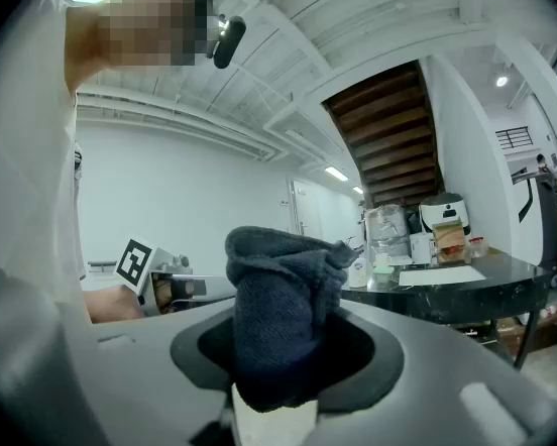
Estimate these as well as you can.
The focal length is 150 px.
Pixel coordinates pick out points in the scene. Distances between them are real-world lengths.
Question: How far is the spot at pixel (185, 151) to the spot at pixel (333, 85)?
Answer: approx 6.3ft

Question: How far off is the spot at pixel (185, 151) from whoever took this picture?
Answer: Maybe 5.7ft.

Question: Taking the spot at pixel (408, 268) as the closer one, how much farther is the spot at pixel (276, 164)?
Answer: Roughly 7.1ft.

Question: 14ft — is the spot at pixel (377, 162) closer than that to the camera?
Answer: Yep

